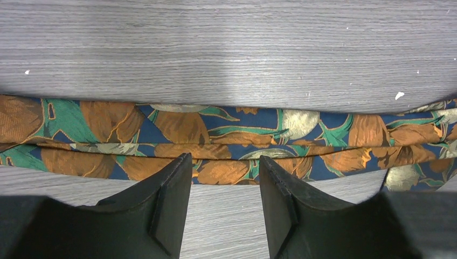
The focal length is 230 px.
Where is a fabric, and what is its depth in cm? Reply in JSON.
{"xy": [102, 140], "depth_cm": 16.9}
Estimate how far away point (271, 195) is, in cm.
10.2
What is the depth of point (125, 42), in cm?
15.9
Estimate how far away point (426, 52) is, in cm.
22.5
